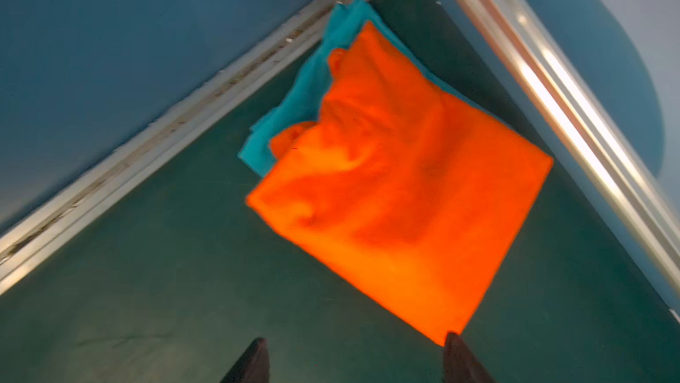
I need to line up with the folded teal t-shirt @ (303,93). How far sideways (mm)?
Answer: left 45
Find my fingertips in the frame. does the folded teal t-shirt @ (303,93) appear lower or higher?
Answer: higher
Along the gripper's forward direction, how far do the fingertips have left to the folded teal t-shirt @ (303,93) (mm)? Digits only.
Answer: 213
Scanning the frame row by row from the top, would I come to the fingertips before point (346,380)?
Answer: yes
